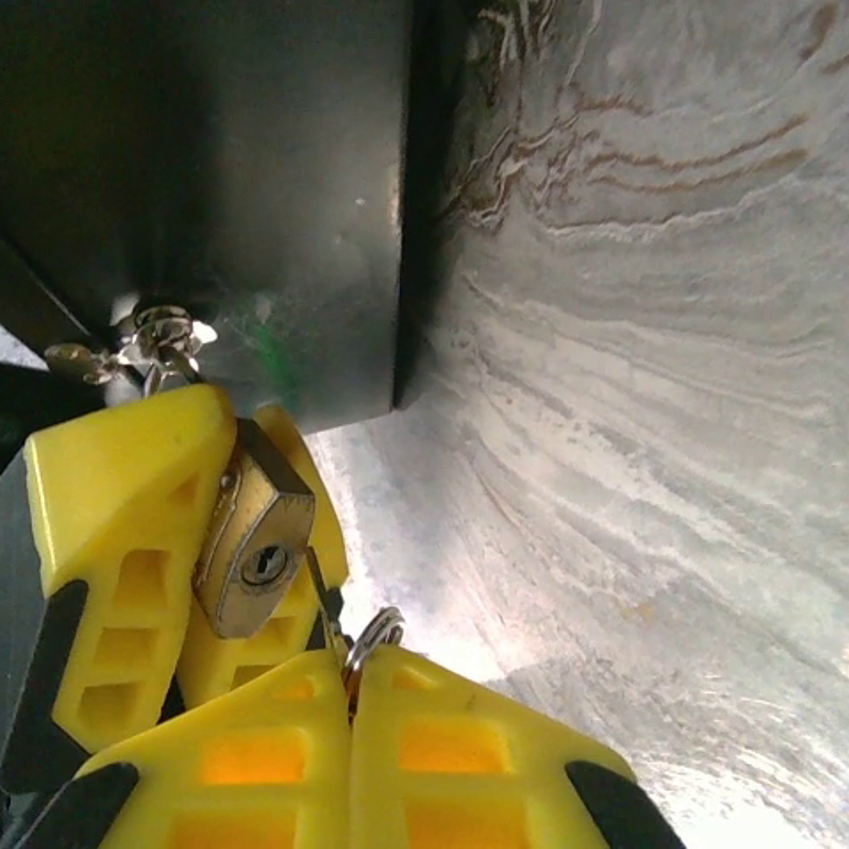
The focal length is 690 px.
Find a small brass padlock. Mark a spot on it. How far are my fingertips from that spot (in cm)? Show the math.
Where the fingertips would meet: at (351, 686), depth ≈ 9.3 cm
Small brass padlock: at (250, 540), depth ≈ 10.9 cm
Forward = object depth − fingertip depth = 10.9 − 9.3 = 1.6 cm
Right of the fingertips ≈ -1.6 cm
Down from the fingertips ≈ -1.7 cm
Straight-line distance = √(forward² + right² + down²) = √(1.6² + (-1.6)² + (-1.7)²) = 2.8 cm
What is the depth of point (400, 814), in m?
0.06
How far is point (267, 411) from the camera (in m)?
0.13
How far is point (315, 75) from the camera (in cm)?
10.2
